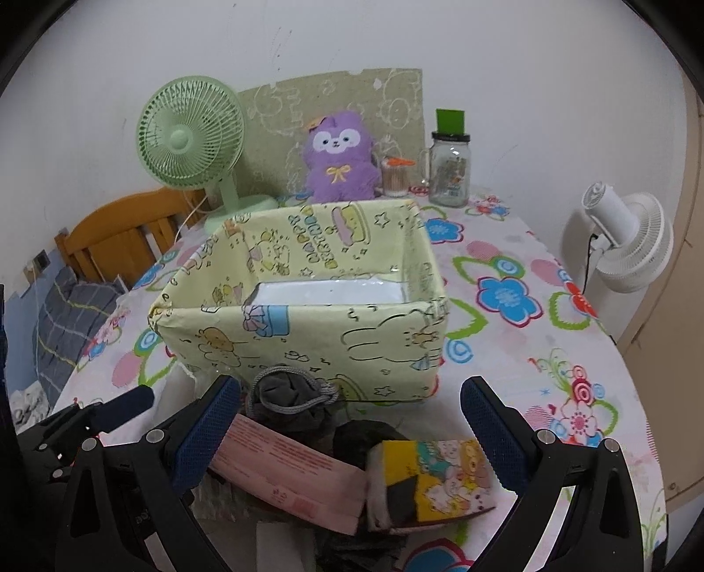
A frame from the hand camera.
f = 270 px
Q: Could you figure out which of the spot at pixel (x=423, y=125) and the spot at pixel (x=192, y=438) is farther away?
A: The spot at pixel (x=423, y=125)
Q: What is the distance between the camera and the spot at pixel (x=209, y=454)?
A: Around 76 millimetres
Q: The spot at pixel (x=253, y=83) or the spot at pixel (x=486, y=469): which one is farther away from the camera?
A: The spot at pixel (x=253, y=83)
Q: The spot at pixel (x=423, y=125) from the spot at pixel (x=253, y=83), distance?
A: Around 395 millimetres
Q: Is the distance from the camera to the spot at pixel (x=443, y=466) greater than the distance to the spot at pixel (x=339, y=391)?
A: No
